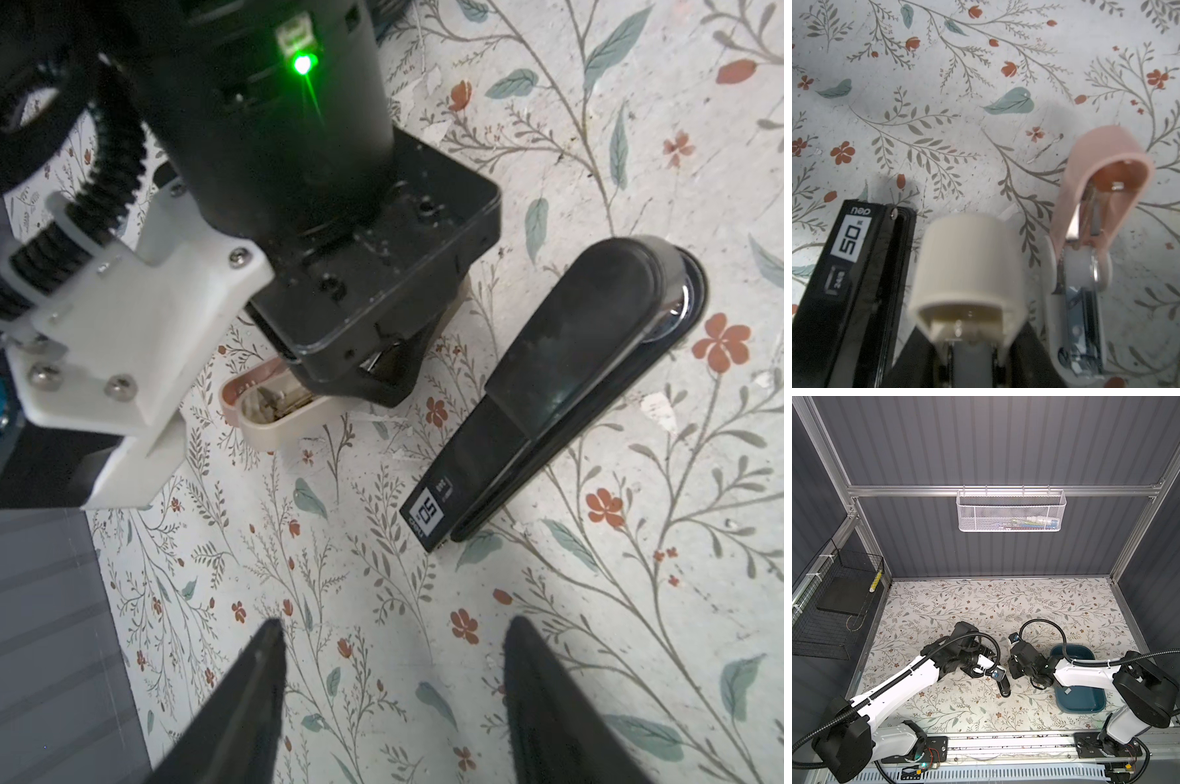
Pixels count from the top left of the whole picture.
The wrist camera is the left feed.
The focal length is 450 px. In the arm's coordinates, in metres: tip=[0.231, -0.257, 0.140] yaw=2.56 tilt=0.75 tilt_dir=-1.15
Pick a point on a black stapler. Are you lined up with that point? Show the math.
Black stapler: pixel (568, 404)
Where the gripper would land if lowered vertically: (570, 490)
Error right in the image ≈ 0.014 m
Error up in the image ≈ 0.041 m
Image right, in the arm's axes = (cos(yaw), sin(yaw)) = (cos(2.56), sin(2.56)) = (-0.836, 0.549)
Image up, in the arm's axes = (-sin(yaw), cos(yaw)) = (-0.549, -0.836)
Move = error right * image right + error up * image up = 0.014 * (-0.836, 0.549) + 0.041 * (-0.549, -0.836) = (-0.034, -0.027) m
Target = tip + move = (0.231, -0.257) + (-0.034, -0.027) = (0.197, -0.284) m
Length of the move = sqrt((-0.034)^2 + (-0.027)^2) = 0.043 m
Lined up (within 0.02 m)? 0.043 >= 0.02, so no
